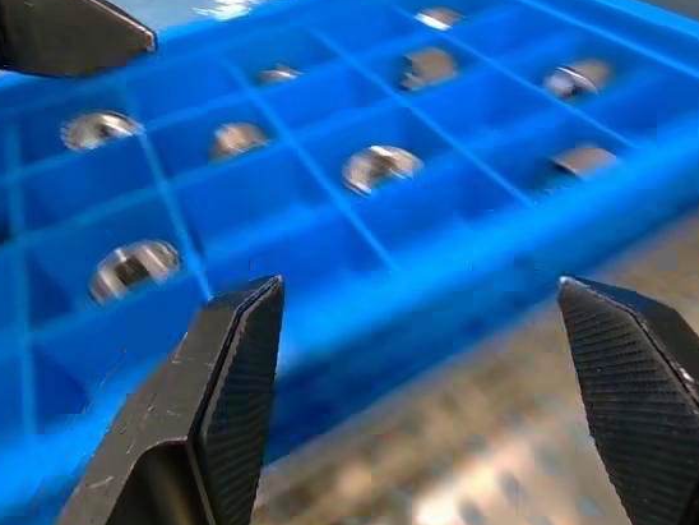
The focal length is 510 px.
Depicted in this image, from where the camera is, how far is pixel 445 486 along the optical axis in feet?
0.45

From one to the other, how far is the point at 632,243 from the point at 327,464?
0.12 meters

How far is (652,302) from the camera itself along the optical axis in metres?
0.08

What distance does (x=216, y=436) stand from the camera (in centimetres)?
6.5

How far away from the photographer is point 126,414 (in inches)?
2.55

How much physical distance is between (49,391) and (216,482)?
0.349 ft

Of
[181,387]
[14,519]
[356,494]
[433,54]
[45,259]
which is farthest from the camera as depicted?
[433,54]

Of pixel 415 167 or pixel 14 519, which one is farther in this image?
pixel 415 167

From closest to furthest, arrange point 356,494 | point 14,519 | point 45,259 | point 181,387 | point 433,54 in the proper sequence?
point 181,387 → point 14,519 → point 356,494 → point 45,259 → point 433,54

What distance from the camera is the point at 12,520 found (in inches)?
3.90

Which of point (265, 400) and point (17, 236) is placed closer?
point (265, 400)

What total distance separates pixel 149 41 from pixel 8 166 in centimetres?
10.5

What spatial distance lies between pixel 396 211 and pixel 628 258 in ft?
0.28

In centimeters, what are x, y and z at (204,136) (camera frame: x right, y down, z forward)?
(-6.7, -5.9, 23.4)

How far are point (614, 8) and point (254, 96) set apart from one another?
17.4 cm

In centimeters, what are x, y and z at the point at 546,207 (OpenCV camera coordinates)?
(5.6, -1.5, 14.0)

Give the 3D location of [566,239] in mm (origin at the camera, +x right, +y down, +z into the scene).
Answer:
(63, -7, 142)

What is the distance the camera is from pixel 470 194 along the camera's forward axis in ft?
0.62

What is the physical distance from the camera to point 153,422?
63 mm

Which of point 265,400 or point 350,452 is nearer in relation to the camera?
point 265,400

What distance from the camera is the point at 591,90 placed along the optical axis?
0.718ft

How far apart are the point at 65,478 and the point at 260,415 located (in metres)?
0.05

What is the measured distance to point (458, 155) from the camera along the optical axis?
0.19 metres
